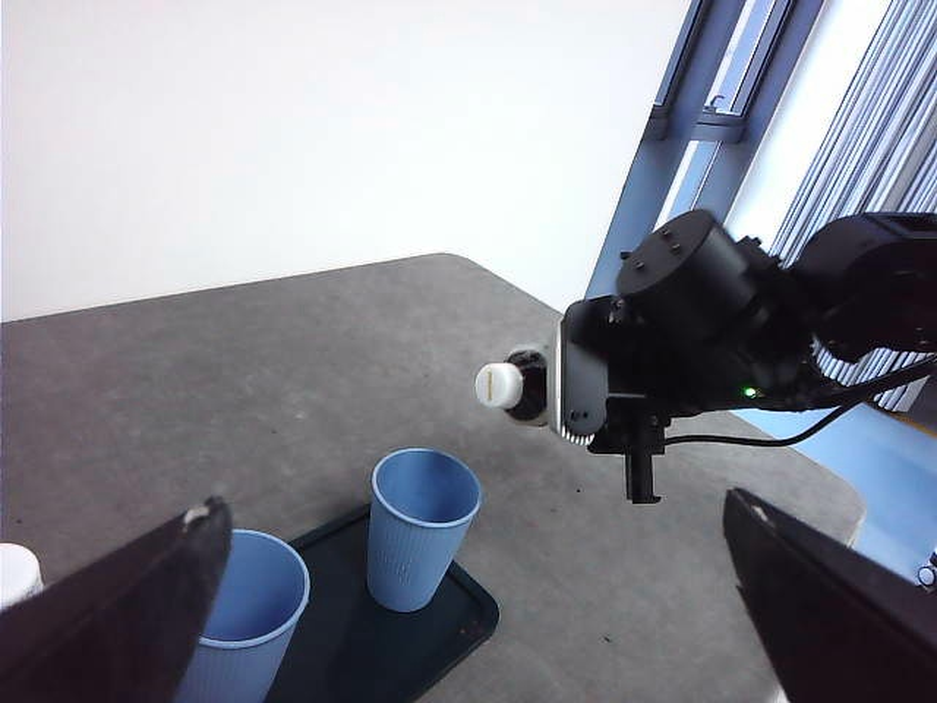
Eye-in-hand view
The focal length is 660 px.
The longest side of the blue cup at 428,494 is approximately 125 millimetres.
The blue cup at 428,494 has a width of 73 millimetres.
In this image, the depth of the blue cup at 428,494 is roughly 544 millimetres.
